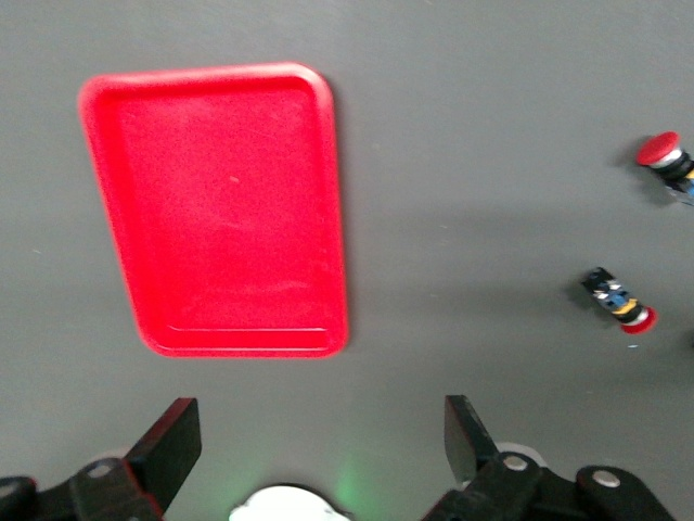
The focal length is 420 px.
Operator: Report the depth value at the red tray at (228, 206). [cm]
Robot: 48.9
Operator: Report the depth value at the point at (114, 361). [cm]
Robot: 58.9
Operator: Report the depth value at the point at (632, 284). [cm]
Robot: 47.9
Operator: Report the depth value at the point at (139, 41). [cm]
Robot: 43.4
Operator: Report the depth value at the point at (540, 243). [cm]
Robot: 47.2
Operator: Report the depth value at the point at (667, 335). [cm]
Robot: 49.7
